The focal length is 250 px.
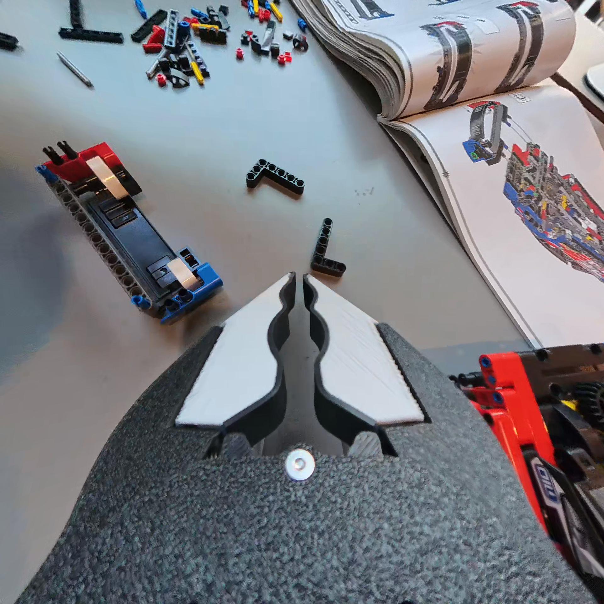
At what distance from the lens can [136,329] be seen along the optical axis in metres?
0.147

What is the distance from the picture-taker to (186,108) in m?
0.205

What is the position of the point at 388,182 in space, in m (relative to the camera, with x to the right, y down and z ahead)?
(0.072, -0.099, 0.209)

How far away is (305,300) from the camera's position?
137 mm

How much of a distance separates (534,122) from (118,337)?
0.375 m

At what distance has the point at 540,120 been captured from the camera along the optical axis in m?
0.232

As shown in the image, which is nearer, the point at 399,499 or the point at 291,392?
the point at 399,499

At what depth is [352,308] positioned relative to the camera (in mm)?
106

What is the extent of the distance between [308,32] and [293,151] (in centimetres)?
16.2

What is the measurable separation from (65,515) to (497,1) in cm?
48.3

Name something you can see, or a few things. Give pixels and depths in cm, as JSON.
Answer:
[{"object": "small black L-shaped beam", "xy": [320, 252], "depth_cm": 17.6}]

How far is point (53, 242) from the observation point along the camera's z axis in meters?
0.157

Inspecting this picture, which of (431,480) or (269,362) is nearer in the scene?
(431,480)

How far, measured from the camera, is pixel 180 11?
241 mm

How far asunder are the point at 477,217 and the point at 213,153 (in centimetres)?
21.2

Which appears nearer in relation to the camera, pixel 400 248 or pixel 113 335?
pixel 113 335

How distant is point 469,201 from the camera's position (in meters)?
0.199

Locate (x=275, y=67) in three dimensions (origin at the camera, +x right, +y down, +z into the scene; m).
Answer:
(-0.025, -0.218, 0.235)
